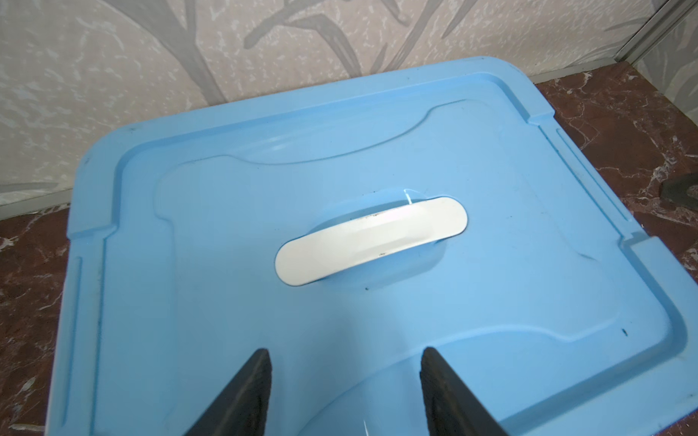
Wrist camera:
**Hey, which is nearer the camera, the spot at (292, 74) or the spot at (52, 395)?**
the spot at (52, 395)

**is the spot at (467, 417) closer than 0.03 meters to the camera
True or false?**
false

**Work out how far the spot at (235, 108) is from the spot at (467, 417).**
0.196 meters

**Is the spot at (473, 356) nearer the camera than the spot at (235, 108) is? True or false?**
true

**From this vantage point, how far off is the spot at (86, 99)?**
0.281 meters

